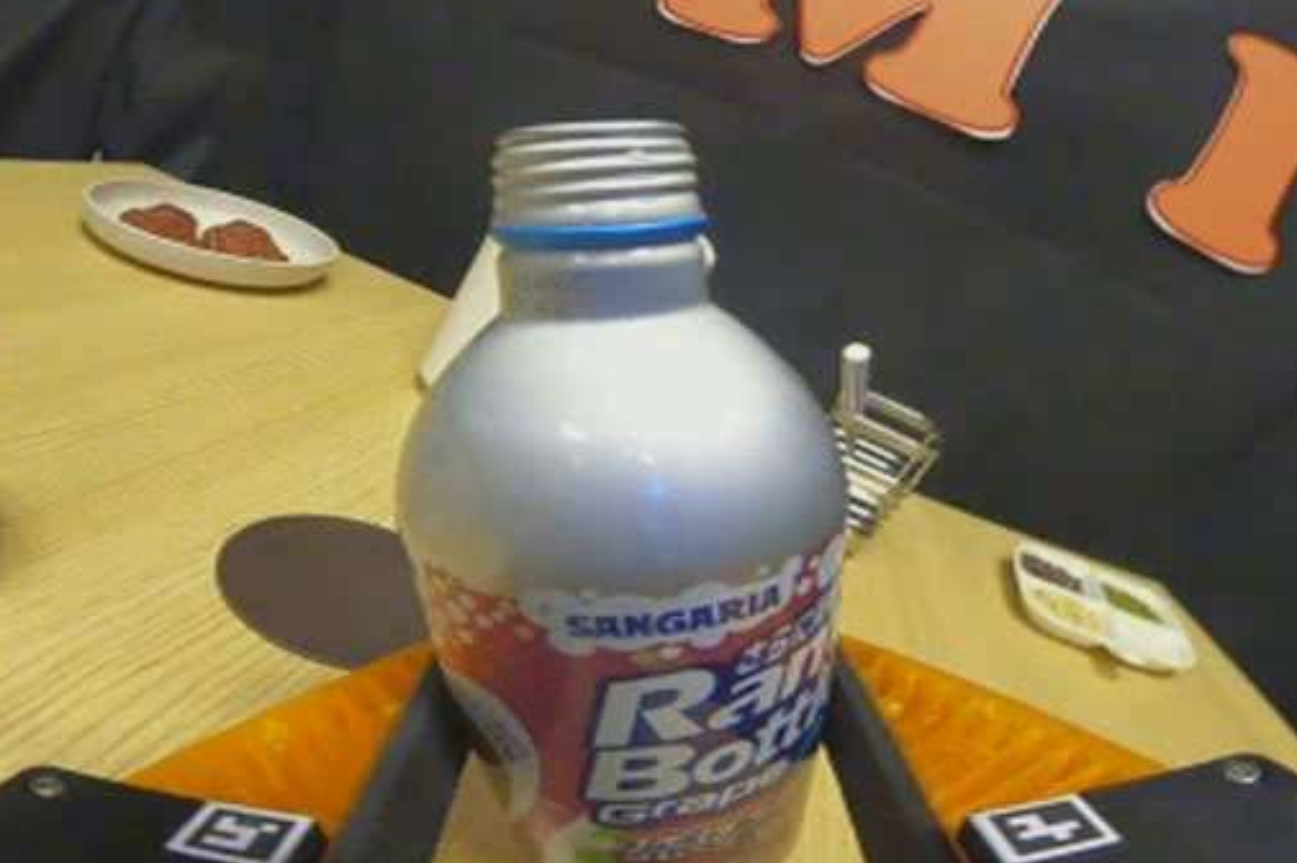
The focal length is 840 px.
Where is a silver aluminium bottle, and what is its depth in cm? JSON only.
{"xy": [622, 484], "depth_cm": 9.4}
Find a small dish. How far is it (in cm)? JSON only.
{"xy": [1105, 607], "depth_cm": 54.9}
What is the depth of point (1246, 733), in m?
0.47
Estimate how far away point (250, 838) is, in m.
0.07
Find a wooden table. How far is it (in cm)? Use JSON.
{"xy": [109, 407], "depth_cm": 32.5}
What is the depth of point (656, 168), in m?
0.10
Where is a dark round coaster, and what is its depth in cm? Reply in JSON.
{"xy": [314, 586], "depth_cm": 27.8}
